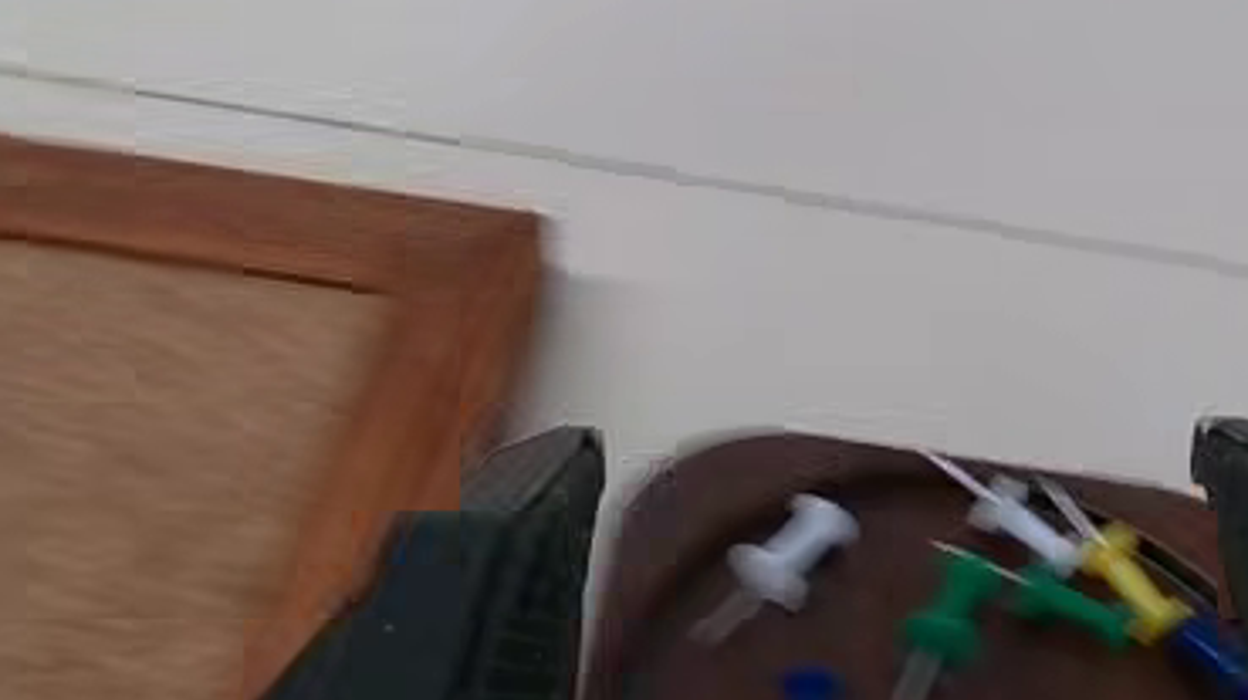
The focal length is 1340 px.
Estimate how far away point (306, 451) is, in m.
0.166
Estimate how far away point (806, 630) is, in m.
0.164
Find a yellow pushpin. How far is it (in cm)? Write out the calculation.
Location: (1111, 549)
Endpoints: (1068, 494), (1166, 631)
Size in the image = sqrt((1166 - 1068)**2 + (631 - 494)**2) = 168 px
Real size ~ 2.2 cm
Distance from the camera = focal length * real size / size in the image = 1340 * 2.2 / 168 = 17.5 cm
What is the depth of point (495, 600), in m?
0.072
